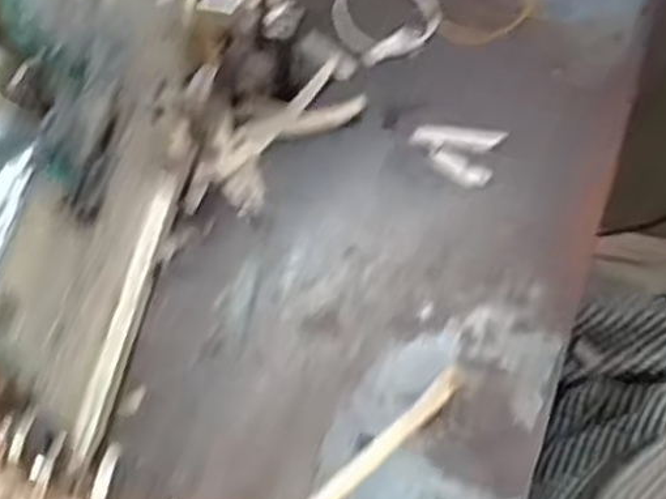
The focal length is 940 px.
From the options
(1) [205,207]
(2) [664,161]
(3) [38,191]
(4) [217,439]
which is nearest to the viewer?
(3) [38,191]

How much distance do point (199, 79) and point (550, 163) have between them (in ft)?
0.563

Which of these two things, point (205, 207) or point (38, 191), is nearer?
point (38, 191)

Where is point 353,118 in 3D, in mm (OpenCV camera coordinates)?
(9, -63, 461)

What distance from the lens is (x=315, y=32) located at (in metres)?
0.475

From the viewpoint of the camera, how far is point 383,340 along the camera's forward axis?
0.417 metres

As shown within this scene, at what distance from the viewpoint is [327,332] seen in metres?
0.419

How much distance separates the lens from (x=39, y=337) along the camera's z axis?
0.319 m

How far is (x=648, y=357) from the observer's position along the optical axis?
0.475 metres

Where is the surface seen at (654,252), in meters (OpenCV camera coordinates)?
(0.396, 0.004, 1.227)

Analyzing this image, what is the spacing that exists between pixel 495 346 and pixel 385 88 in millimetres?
141

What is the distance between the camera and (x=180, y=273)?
0.425 m

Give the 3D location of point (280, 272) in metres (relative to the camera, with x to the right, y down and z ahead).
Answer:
(-0.024, 0.010, 0.429)

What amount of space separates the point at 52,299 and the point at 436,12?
0.261 meters

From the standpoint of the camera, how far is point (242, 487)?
385mm

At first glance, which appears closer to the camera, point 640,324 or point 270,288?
point 270,288

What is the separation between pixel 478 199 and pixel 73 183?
19.9 centimetres

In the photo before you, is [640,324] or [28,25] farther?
[640,324]

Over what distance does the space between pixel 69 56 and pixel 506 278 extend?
0.212 meters

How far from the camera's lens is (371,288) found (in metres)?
0.427

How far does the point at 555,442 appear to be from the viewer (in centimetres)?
46.4

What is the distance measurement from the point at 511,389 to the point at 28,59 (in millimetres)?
236

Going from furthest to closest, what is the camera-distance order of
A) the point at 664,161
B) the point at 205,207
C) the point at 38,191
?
the point at 664,161
the point at 205,207
the point at 38,191
